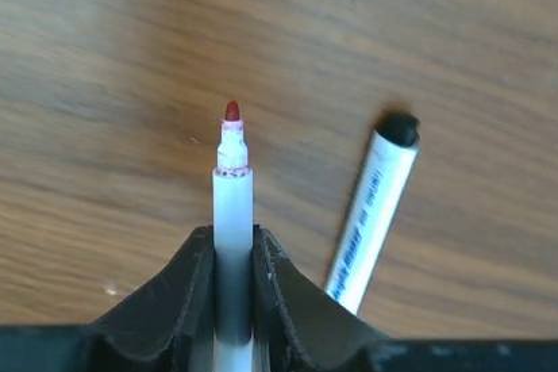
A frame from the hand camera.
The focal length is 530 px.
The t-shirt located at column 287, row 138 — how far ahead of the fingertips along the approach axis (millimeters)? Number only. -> not visible
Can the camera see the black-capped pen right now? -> yep
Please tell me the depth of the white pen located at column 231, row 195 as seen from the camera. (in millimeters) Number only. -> 121
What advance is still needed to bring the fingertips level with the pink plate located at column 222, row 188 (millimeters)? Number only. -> can't see any pink plate
